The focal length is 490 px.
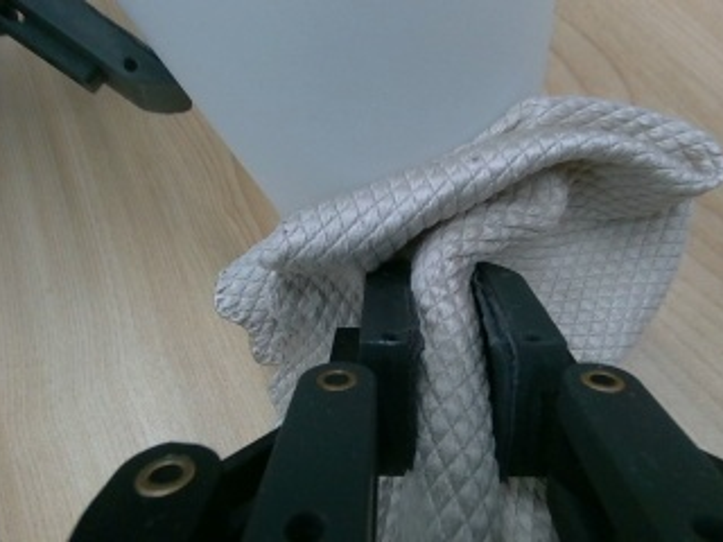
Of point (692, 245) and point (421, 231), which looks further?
point (692, 245)

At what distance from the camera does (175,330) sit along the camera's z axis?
177mm

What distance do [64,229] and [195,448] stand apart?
0.597 feet

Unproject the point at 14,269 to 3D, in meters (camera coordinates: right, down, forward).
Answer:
(-0.139, 0.000, 0.207)

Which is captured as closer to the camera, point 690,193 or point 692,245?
point 690,193

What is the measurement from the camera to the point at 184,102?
0.416 feet

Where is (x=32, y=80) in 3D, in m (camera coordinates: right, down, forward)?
(-0.161, -0.094, 0.252)

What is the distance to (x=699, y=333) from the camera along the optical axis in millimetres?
134

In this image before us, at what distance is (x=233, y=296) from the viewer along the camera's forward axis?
3.87 inches

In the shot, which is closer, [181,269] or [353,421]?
[353,421]

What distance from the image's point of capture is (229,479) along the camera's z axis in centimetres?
6.2

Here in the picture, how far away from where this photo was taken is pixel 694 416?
127 mm

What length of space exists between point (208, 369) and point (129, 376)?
1.17 inches

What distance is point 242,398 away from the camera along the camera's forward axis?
161 millimetres

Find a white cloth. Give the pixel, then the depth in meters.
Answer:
(550, 193), 0.089 meters

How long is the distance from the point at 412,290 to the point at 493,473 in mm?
33

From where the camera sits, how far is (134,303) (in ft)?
0.61

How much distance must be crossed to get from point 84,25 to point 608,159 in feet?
0.38
